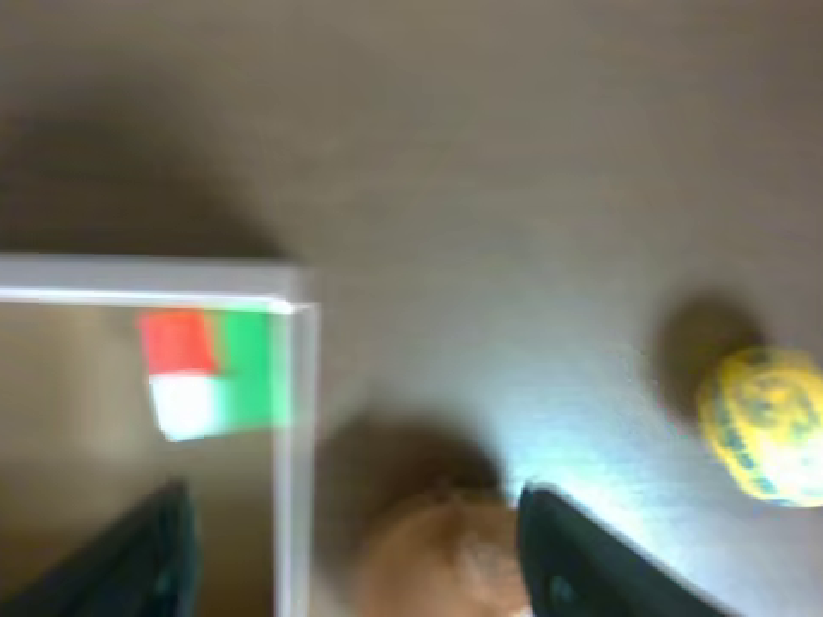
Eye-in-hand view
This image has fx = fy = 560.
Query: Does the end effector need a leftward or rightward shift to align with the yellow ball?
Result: right
